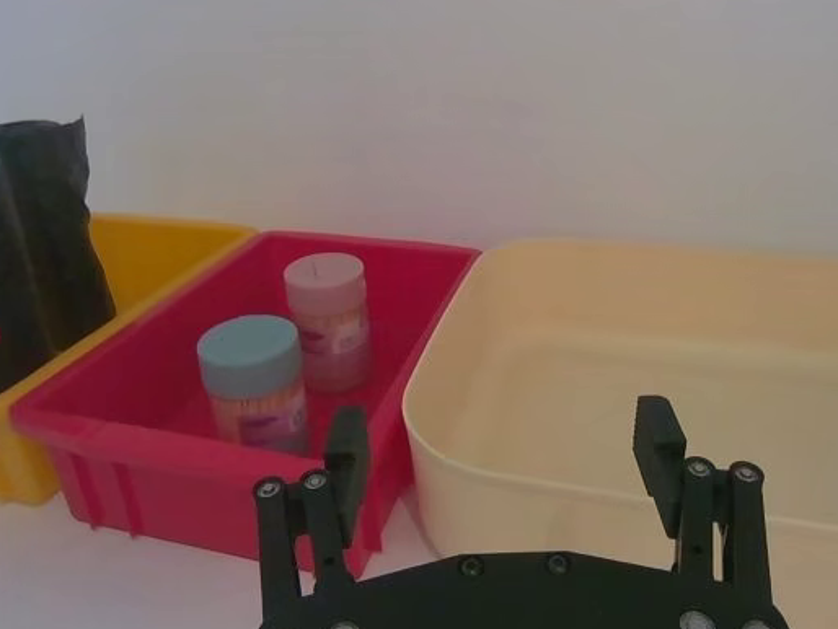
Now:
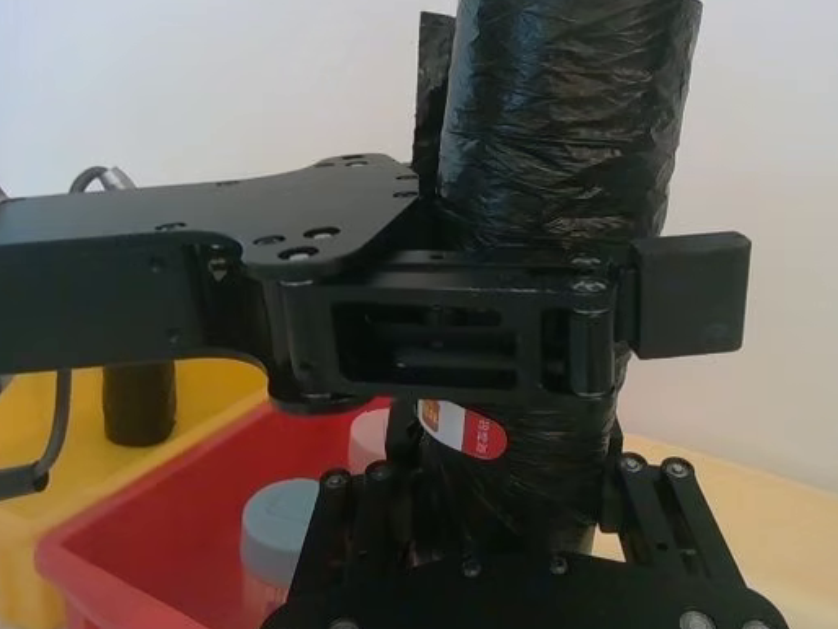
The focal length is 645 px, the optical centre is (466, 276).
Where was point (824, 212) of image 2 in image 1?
out of view
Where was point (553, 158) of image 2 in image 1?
moved
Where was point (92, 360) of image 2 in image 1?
moved
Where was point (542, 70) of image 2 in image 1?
moved
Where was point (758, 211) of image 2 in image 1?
[622, 7]
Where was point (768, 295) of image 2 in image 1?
[644, 88]
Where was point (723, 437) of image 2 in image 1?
[626, 230]
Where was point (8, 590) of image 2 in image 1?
out of view
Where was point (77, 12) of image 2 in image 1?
out of view
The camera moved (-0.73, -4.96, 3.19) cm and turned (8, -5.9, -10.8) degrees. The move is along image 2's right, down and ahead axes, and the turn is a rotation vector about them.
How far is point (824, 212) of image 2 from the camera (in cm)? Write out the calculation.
In image 1: out of view, so can't triangulate
Depth by eye ≈ 36.4 cm
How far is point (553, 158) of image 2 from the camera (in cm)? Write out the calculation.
In image 1: it moved, so can't triangulate
Depth by eye ≈ 11.3 cm
